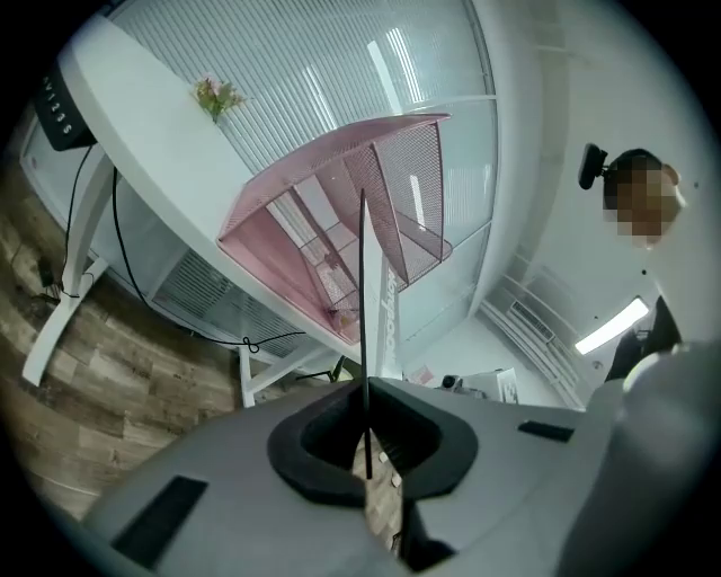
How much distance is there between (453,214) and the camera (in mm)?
1090

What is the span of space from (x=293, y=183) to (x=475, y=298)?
2.89 metres

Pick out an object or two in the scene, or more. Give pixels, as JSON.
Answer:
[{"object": "ceiling light strip", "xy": [614, 328]}]

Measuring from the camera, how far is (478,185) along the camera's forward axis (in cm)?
101.4

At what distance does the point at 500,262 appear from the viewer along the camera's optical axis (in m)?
2.00

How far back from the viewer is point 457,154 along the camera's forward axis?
2.594 ft

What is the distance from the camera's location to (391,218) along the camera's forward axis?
7.17 inches

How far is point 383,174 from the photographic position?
5.40 inches

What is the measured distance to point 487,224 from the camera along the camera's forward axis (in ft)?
4.49

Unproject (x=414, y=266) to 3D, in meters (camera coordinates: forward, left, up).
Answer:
(0.312, -0.098, 0.043)

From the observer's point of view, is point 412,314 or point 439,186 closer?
point 439,186

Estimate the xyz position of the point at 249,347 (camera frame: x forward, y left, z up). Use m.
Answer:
(0.924, 0.707, -0.366)

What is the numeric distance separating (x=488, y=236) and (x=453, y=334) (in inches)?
73.99

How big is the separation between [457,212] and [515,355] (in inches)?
110.20

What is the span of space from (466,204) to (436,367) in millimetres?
2487

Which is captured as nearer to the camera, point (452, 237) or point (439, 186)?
point (439, 186)

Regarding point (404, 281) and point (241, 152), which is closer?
point (404, 281)

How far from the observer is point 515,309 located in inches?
84.96
